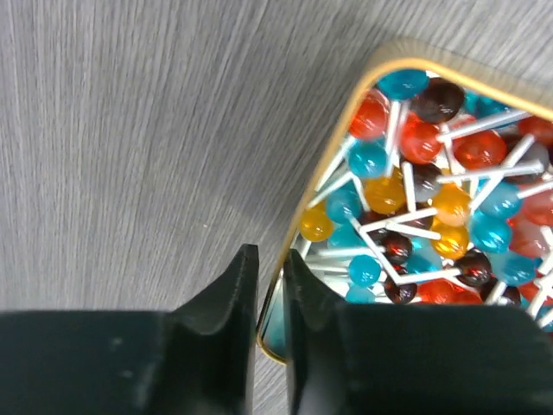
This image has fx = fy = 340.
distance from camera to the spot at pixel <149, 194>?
Around 6.9 in.

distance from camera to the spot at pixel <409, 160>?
Around 4.7 in.

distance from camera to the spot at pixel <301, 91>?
Around 5.0 in.

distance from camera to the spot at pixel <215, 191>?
Around 6.4 in.

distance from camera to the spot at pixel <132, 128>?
Around 6.1 in.

